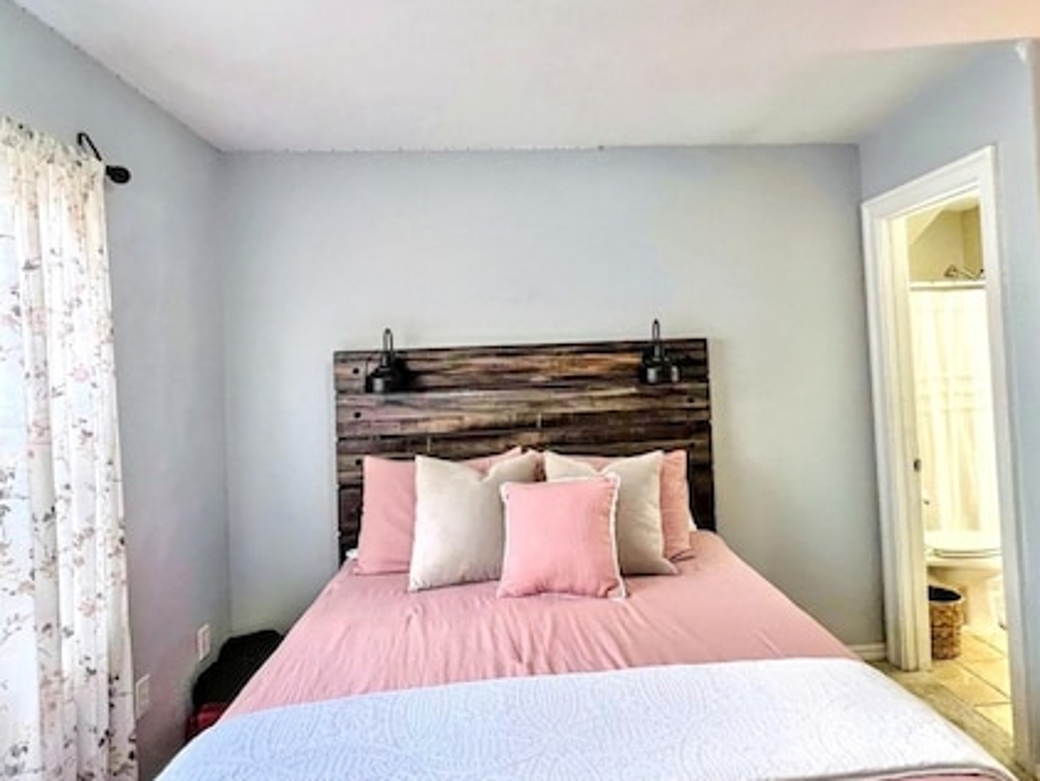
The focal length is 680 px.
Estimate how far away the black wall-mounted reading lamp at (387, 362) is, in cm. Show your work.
Opposite edges: (391, 329), (366, 392)
Actual span ≈ 29.7 cm
Apparent span = √((391 − 366)² + (392 − 329)²) = 68 px
Distance = focal length × actual span ÷ apparent span = 680 × 29.7 ÷ 68 = 297.0 cm
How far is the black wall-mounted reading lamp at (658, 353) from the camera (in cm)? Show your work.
Opposite edges: (653, 320), (679, 381)
Actual span ≈ 30.0 cm
Apparent span = √((679 − 653)² + (381 − 320)²) = 66 px
Distance = focal length × actual span ÷ apparent span = 680 × 30.0 ÷ 66 = 309.1 cm
